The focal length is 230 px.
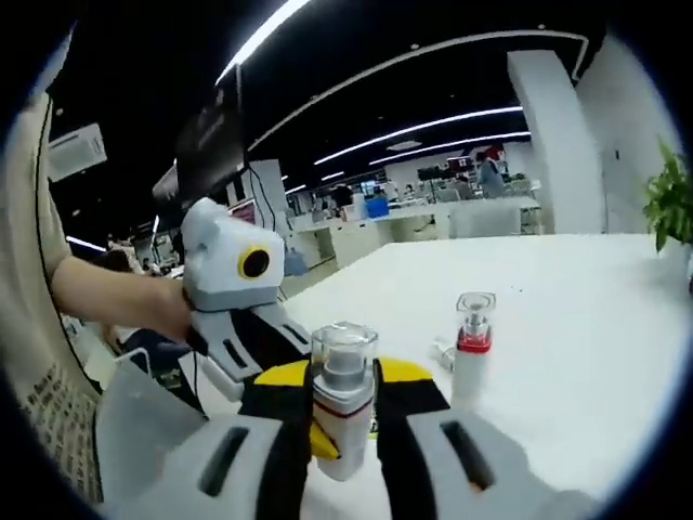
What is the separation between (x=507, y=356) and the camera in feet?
0.904

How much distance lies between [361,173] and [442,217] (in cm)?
368.9

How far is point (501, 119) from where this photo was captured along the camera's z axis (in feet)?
11.865

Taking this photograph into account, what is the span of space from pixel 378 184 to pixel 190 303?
5472 millimetres

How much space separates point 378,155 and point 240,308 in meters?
5.727

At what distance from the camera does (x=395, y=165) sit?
207.03 inches

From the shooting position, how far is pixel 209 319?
0.139 meters

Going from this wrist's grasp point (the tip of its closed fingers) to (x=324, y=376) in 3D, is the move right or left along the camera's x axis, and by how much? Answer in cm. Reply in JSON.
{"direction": "left", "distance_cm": 2.1}

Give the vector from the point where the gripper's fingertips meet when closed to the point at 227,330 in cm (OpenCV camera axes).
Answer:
(-9.3, -0.5, 1.2)

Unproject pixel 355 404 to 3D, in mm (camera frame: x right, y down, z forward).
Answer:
(5, 69, 93)

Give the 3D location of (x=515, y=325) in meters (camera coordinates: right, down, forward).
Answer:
(0.333, 0.128, 0.336)

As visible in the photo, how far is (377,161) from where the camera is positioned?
5.227m

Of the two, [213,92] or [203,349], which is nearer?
[203,349]

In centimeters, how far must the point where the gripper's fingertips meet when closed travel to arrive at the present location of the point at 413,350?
29.7

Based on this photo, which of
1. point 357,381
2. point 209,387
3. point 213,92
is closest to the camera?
point 357,381

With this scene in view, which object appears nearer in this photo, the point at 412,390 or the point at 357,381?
the point at 412,390

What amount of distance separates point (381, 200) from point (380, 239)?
1.903ft

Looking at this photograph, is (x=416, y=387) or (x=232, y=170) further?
(x=232, y=170)

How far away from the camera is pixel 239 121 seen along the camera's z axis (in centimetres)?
44.7

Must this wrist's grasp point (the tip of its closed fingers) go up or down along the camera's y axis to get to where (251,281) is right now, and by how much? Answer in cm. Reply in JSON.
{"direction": "up", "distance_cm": 3.9}

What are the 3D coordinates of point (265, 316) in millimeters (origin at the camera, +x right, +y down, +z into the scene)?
(-65, 47, 175)

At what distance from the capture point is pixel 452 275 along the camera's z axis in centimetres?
65.3

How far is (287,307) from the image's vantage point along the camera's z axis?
71.9 centimetres

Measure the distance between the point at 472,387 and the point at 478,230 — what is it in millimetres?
1099

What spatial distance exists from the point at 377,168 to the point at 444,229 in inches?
144.06

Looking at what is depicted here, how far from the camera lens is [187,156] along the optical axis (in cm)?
67.1

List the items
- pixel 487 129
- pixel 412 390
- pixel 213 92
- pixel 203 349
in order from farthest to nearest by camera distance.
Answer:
1. pixel 487 129
2. pixel 213 92
3. pixel 203 349
4. pixel 412 390
